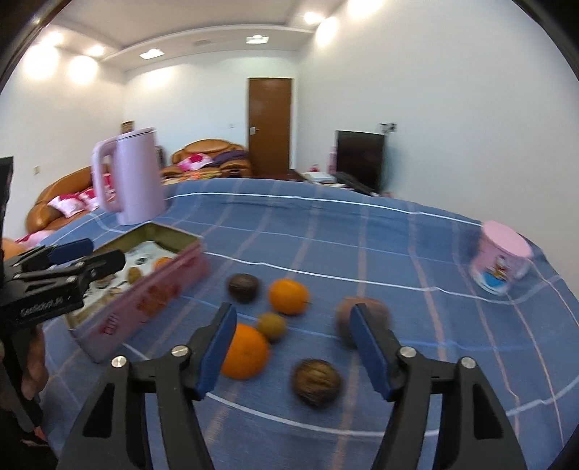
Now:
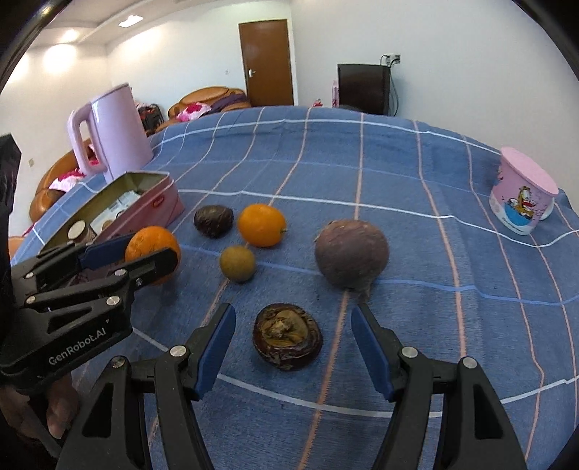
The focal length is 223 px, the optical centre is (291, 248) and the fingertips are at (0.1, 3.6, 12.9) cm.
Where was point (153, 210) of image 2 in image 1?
[184, 269]
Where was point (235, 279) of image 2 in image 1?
[269, 340]
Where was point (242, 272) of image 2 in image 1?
[276, 334]
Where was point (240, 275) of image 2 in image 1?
[274, 337]
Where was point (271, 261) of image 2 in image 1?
[296, 327]
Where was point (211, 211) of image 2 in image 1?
[241, 280]
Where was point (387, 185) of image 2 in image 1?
[386, 263]
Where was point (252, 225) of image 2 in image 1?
[280, 296]
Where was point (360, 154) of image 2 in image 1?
[365, 235]
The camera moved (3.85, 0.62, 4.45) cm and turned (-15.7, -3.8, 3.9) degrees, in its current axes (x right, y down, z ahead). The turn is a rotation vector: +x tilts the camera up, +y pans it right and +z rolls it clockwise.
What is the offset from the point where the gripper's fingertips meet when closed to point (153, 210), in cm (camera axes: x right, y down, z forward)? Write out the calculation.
In image 1: (184, 269)
Lens distortion: too large to triangulate
Depth ~ 19.9 cm
Right of the camera ~ -14.5 cm
Down from the camera ~ -4.1 cm
From the fingertips = (right, down, depth) - fingertips = (-14.5, -4.1, 19.9) - (0.1, 3.6, 12.9) = (-14.6, -7.7, 7.0) cm
Would the fingertips close on that exact spot? no
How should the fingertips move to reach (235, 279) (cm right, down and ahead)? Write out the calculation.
In image 1: (269, 340)
Lens distortion: small
Without the rotation = (269, 340) rotated by (15.7, 3.8, -3.9) degrees = (289, 275)
Parallax in x = 289 - 235 = 54 px
Pixels from centre = 289 - 291 = -2 px
Depth = (focal length * move right - pixels from centre * move ahead) / parallax = (223 * 3.85 - (-2) * 4.45) / 54 = (858.55 - (-8.9)) / 54 = 867.45 / 54 = 16.1 cm
Right of the camera ~ -4.2 cm
Down from the camera ~ 2.3 cm
From the fingertips = (right, down, depth) - fingertips = (-4.2, 2.3, 16.1) - (0.1, 3.6, 12.9) = (-4.3, -1.3, 3.2) cm
Would the fingertips close on that exact spot? no
